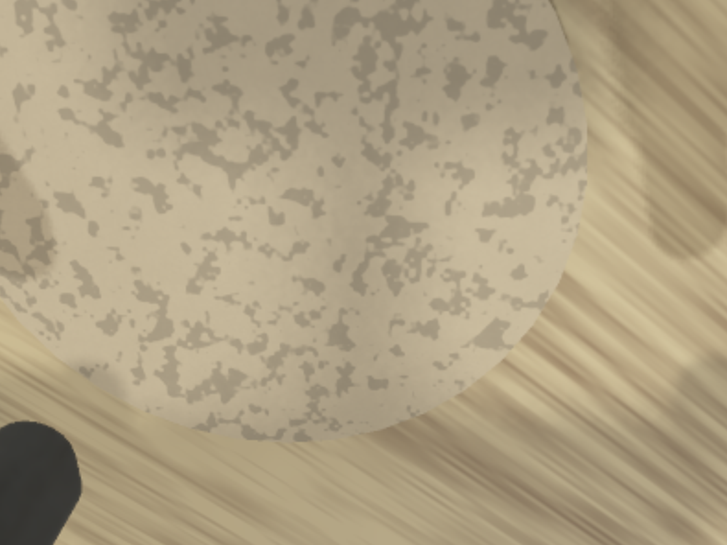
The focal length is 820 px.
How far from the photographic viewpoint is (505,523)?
161 millimetres

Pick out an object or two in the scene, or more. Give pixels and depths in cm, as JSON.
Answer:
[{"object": "coaster", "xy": [262, 173], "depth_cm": 12.9}]

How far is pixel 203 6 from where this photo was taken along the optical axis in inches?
4.68

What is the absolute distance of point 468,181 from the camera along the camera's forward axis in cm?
12.7

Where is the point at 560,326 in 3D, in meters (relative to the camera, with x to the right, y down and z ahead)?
(0.035, 0.010, 0.141)

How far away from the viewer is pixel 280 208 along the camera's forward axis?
0.431 feet

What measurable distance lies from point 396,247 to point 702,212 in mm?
50

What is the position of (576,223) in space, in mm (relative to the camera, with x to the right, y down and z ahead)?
(34, -8, 128)

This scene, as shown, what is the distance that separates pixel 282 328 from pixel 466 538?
0.061 m

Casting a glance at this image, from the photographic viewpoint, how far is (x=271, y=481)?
161mm

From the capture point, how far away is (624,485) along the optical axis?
155 mm

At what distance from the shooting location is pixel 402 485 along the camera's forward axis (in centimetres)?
15.9

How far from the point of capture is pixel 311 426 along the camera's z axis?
149 mm

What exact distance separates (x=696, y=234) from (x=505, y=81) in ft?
0.139
